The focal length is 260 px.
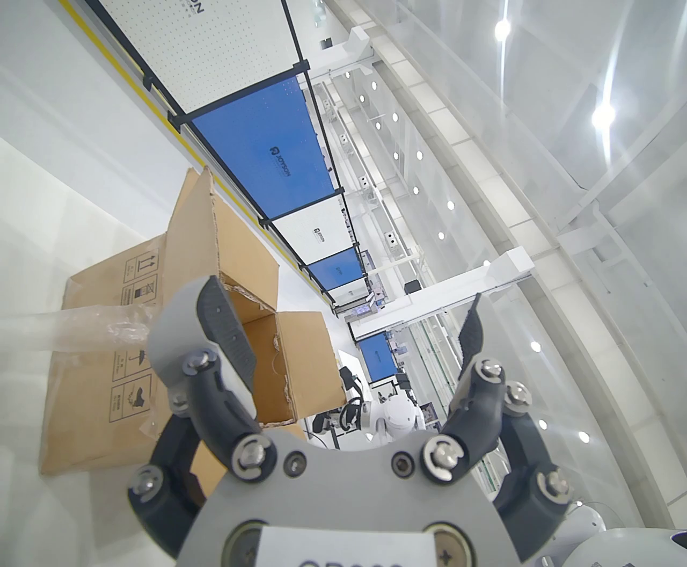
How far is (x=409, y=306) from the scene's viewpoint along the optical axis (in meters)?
7.18

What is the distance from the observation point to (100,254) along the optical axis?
0.39m

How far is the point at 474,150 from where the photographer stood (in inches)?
288.25

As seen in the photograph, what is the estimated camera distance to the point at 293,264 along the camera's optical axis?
4335 mm

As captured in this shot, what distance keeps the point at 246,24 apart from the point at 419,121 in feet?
27.68

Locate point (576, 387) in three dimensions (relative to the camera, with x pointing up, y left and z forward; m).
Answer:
(-2.690, -5.835, 6.270)

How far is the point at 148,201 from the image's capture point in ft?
4.60

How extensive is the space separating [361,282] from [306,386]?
5603mm

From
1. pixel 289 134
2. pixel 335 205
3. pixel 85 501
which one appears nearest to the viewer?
pixel 85 501

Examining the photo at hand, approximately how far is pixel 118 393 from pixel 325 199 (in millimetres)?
3361

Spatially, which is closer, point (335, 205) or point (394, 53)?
point (335, 205)

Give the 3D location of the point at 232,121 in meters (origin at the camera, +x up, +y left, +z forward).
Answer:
(1.408, 1.029, 2.166)

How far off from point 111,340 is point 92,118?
5.411 feet

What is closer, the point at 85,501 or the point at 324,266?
the point at 85,501

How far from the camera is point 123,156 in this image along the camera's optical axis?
1318mm

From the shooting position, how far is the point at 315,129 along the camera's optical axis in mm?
2494

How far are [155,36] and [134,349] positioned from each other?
2.33 meters

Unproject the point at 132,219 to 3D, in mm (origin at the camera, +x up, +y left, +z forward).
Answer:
(315, 1080, 1220)

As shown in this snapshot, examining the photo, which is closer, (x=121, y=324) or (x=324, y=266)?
(x=121, y=324)

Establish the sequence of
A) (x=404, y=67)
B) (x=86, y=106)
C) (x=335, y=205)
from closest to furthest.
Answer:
1. (x=86, y=106)
2. (x=335, y=205)
3. (x=404, y=67)

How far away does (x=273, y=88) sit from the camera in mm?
2050

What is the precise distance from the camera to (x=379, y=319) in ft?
24.10

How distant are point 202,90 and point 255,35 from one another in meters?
0.57
